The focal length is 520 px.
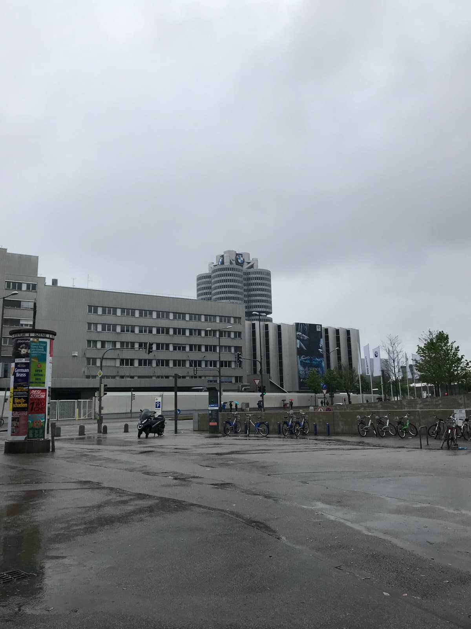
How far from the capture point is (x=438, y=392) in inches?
2712

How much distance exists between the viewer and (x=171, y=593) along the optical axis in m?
4.89

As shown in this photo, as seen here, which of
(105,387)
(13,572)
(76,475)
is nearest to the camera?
(13,572)

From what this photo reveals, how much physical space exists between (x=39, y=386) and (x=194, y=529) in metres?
14.1

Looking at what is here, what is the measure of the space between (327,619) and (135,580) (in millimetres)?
2002

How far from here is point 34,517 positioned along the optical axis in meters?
8.25

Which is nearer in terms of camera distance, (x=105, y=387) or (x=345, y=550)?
(x=345, y=550)

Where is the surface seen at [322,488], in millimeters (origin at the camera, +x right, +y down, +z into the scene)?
(1827, 3642, 11031)

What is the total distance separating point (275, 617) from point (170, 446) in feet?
64.5

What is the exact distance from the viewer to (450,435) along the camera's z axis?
19.2m

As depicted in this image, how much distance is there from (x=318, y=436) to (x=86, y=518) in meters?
21.7

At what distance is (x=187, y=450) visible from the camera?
20.8m

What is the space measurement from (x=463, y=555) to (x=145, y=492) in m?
6.31

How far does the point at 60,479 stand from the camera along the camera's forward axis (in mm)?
12500

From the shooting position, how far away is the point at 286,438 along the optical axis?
92.3 feet

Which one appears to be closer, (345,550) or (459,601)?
(459,601)

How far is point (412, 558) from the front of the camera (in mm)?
6078

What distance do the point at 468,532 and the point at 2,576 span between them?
234 inches

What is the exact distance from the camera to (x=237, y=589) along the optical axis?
502 cm

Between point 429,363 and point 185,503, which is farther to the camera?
point 429,363

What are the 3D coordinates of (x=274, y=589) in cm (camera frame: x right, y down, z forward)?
(38, 262, 500)

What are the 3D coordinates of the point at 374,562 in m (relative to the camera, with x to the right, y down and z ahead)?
(1.56, 2.79, 5.91)

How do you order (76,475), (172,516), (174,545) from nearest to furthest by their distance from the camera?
(174,545) < (172,516) < (76,475)
